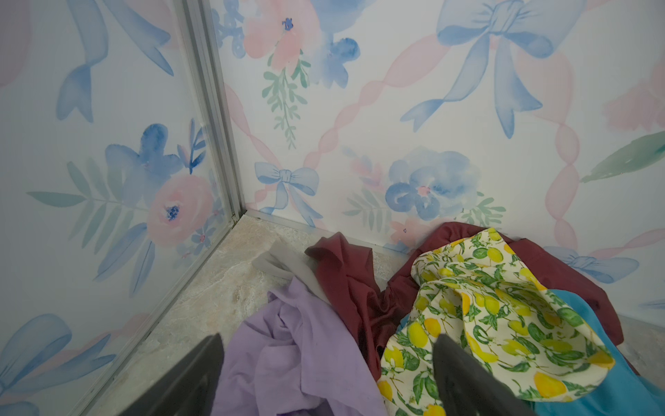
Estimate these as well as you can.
Point to the lilac cloth. Answer in JSON. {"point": [287, 345]}
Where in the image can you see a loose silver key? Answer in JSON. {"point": null}
